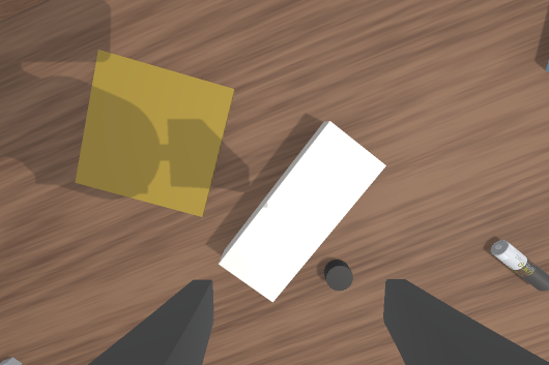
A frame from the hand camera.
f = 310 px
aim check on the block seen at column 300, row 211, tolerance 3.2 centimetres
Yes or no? yes
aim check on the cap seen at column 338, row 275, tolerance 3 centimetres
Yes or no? no
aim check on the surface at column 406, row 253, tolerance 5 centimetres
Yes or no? no
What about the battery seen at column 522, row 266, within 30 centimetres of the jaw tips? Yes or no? yes
